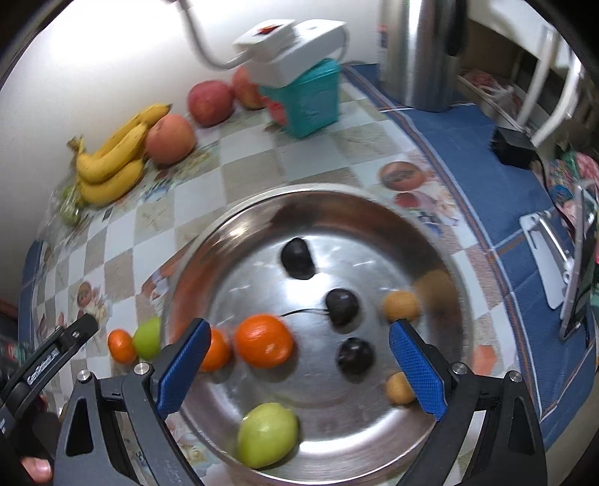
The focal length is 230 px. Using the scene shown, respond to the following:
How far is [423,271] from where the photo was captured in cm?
15.6

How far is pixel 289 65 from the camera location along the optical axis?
14.7 centimetres

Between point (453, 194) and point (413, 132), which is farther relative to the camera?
point (413, 132)

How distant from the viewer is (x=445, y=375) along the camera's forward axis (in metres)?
0.06

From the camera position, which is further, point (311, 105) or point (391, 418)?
point (311, 105)

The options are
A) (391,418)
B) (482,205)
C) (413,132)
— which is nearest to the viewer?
(391,418)

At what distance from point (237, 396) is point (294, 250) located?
0.422 feet

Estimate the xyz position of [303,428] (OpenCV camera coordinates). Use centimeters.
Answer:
(0.4, 13.3, 14.2)

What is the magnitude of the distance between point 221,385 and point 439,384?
0.540ft

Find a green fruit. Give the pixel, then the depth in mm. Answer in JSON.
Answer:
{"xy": [147, 338], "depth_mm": 154}

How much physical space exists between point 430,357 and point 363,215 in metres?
0.13

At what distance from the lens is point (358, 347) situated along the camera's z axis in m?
0.14

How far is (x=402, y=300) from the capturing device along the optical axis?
0.15 meters

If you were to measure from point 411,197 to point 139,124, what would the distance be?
36.8cm

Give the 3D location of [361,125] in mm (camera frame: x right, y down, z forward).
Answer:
(77, -162, 242)

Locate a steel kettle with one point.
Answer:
[419,52]

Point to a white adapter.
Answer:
(288,49)

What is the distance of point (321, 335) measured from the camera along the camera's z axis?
0.17 meters

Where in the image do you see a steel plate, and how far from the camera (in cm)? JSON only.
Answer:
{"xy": [378, 422], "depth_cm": 13.3}

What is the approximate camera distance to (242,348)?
14.2 centimetres

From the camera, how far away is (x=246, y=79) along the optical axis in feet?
0.79

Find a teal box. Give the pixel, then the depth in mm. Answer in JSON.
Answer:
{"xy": [310, 100], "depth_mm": 199}
